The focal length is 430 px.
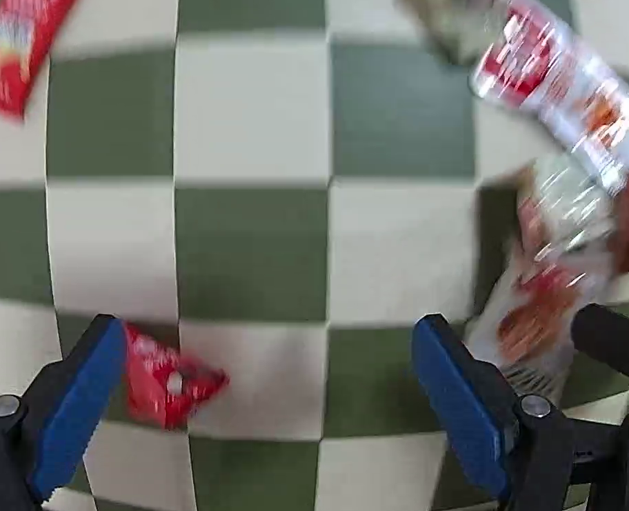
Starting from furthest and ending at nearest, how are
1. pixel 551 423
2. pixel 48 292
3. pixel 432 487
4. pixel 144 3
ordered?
pixel 432 487, pixel 48 292, pixel 144 3, pixel 551 423

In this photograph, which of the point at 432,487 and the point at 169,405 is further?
the point at 432,487

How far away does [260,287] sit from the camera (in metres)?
0.210

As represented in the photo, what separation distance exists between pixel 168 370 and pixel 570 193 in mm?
231

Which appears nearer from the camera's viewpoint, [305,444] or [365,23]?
[365,23]

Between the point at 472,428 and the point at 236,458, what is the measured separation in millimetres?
190

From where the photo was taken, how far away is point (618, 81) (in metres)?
0.197

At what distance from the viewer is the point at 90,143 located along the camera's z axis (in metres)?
0.193

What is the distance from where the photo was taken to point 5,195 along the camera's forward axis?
196mm

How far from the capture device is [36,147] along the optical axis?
0.192 m

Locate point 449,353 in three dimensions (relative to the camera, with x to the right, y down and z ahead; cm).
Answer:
(3.3, 2.4, 9.7)

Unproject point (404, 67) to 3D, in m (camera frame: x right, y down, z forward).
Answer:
(0.047, -0.092, 0.192)

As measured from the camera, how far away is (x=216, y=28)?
18.5cm

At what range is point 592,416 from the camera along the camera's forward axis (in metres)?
0.240

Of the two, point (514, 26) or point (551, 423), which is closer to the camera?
point (551, 423)

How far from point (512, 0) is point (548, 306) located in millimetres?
155

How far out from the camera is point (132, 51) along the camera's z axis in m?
0.185

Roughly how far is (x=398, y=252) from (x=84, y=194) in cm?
16.6

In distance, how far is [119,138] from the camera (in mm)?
193

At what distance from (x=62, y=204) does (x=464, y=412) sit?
21.2cm

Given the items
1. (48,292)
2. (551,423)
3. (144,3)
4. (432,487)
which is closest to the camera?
(551,423)

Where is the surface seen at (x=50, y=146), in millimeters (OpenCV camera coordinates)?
(-143, -57, 192)

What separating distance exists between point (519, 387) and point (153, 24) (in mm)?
290
